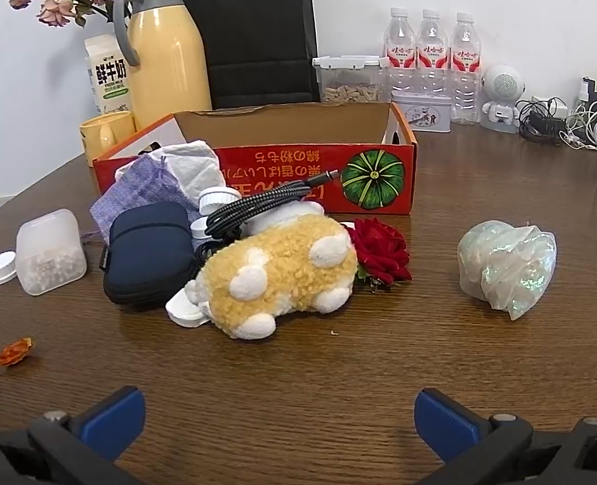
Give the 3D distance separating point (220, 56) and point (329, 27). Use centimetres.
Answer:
22.3 centimetres
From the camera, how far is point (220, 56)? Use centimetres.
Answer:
71.9 centimetres
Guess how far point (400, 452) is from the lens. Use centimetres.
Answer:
17.4 centimetres
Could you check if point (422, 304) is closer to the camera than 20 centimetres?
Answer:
no
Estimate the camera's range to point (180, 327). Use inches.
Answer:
10.4 inches
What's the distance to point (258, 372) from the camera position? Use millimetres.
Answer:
227 millimetres
